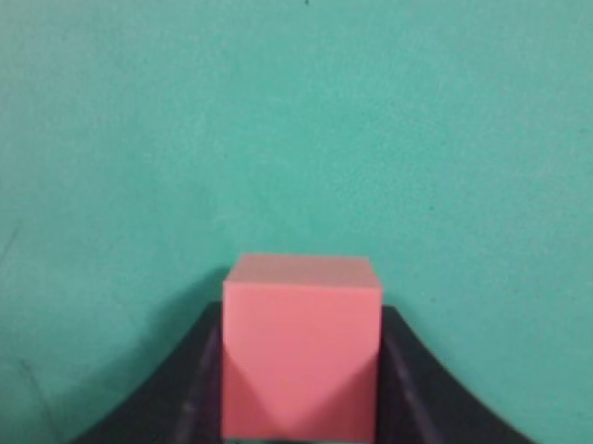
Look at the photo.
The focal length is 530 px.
1. camera to point x=30, y=411 distance pls
(in inches) A rough figure will do. Use a full sentence.
From the viewpoint of this photo, point x=30, y=411 is 5 in away.
2. Measure how far the cube block @ x=301, y=345 and point x=54, y=415 are from each other. (in inches) A rough figure will do. Use a full sentence.
The actual distance between the cube block @ x=301, y=345 and point x=54, y=415 is close to 3 in.
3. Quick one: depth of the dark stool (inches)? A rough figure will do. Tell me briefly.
I can't see the dark stool here.
